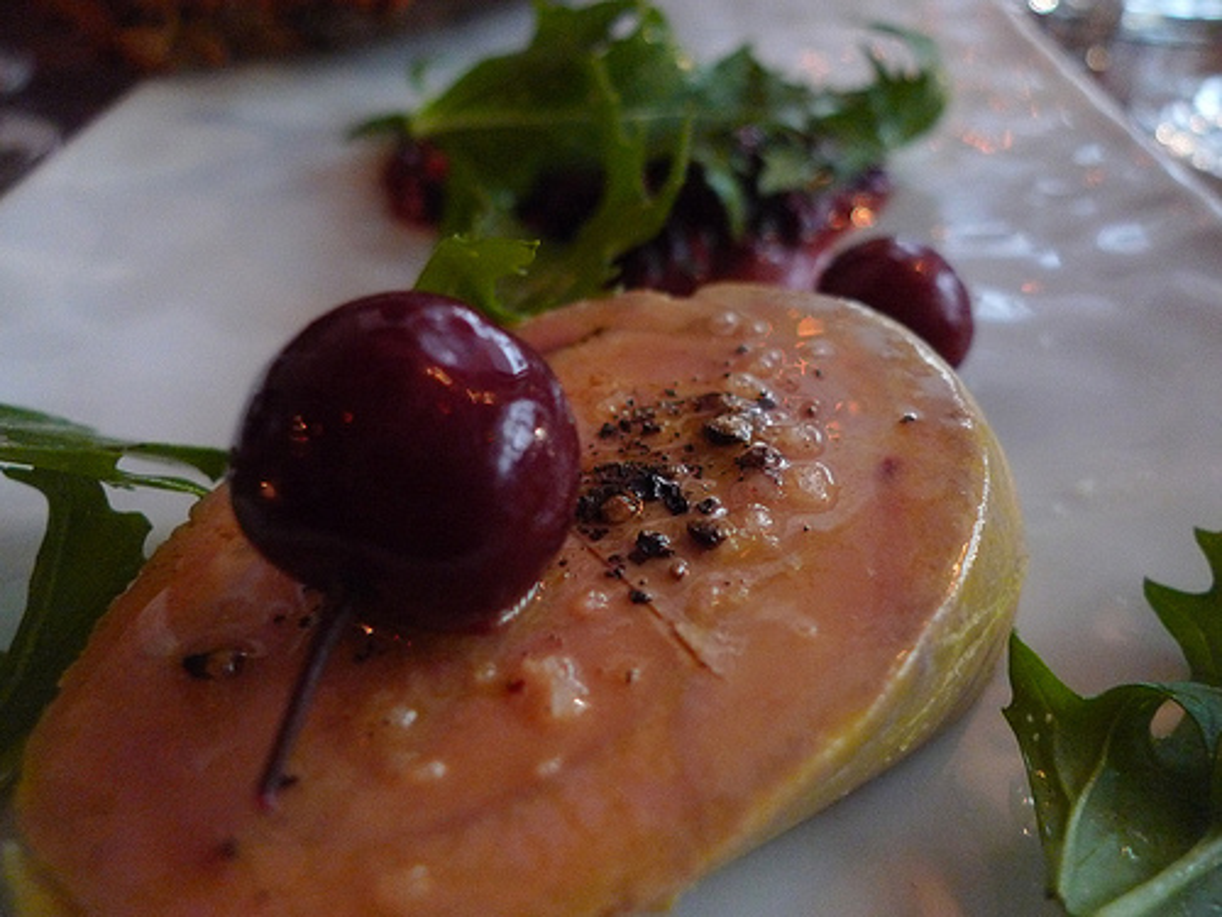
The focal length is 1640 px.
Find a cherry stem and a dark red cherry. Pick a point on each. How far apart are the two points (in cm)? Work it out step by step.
Cherry stem: at (304, 693), depth: about 9.8 cm
Dark red cherry: at (402, 473), depth: about 10.0 cm
Difference across the image: about 1.4 cm
Depth difference = 10.0 - 9.8 = 0.2 cm
Total distance = sqrt(difference across the image^2 + depth difference^2) = sqrt(1.4^2 + 0.2^2) = 1.4 cm
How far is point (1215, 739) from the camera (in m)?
0.116
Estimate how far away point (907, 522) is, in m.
0.120
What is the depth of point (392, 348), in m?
0.101
